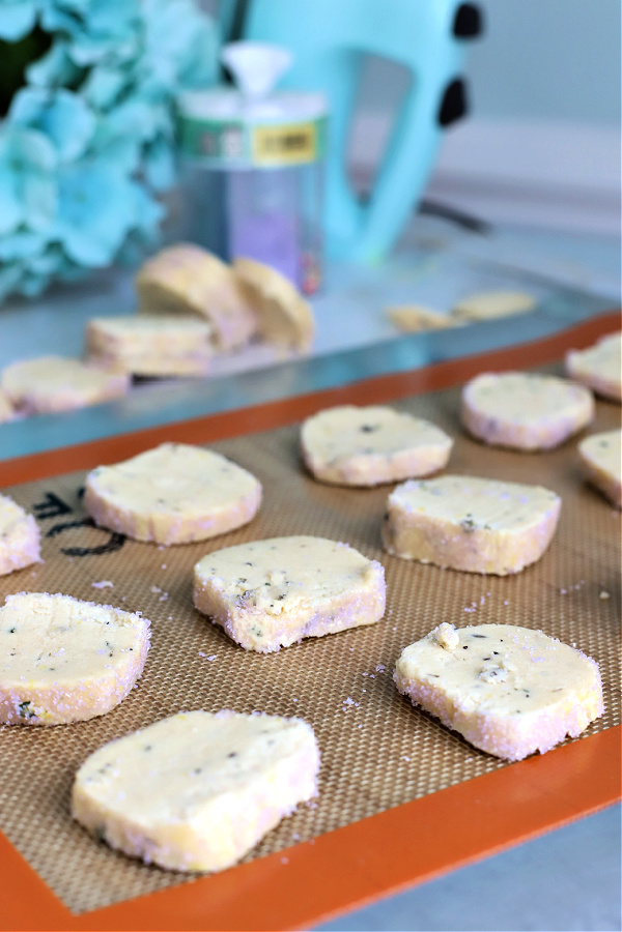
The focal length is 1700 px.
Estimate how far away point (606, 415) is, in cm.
50.7
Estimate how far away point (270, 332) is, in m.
0.570
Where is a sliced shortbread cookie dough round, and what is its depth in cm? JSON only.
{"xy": [196, 786], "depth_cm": 36.0}
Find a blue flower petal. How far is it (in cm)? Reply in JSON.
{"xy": [93, 212], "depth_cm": 59.4}
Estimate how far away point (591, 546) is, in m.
0.444
